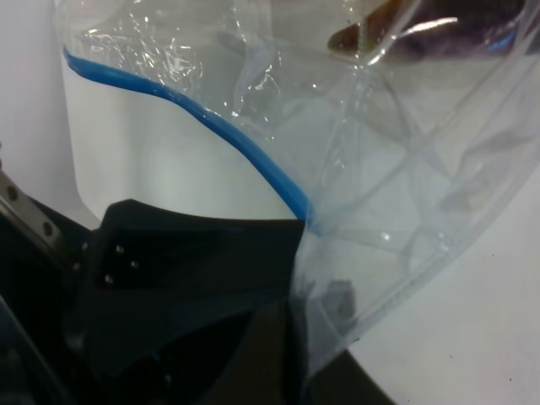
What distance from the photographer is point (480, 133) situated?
0.220 m

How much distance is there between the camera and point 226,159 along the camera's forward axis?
0.398 m

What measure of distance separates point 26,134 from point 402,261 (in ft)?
2.119

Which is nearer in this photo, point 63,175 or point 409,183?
point 409,183

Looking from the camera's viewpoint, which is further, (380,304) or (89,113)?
(89,113)

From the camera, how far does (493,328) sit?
0.791ft

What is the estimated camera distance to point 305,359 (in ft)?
0.296

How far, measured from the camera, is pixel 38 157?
2.536ft

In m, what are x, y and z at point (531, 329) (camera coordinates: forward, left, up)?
(0.225, -0.116, -0.054)

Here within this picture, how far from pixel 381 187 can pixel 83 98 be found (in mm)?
486

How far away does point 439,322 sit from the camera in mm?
265

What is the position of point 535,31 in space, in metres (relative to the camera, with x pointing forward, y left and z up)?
(0.193, -0.101, 0.066)

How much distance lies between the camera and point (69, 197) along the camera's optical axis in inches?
33.01

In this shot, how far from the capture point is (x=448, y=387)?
0.269m

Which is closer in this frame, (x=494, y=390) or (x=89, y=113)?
(x=494, y=390)

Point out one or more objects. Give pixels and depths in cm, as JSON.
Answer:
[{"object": "bag", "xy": [404, 168], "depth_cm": 25.2}]

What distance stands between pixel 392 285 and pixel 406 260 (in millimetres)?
18
